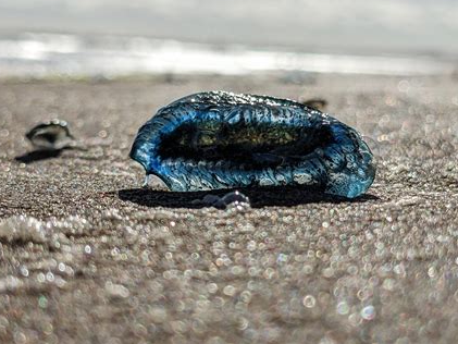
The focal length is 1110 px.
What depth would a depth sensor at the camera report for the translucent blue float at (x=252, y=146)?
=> 10.0 inches
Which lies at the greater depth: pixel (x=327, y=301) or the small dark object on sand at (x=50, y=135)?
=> the small dark object on sand at (x=50, y=135)
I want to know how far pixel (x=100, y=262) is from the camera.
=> 7.9 inches
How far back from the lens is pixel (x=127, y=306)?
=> 7.2 inches
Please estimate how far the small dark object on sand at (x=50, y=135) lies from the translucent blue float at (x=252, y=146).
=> 3.9 inches
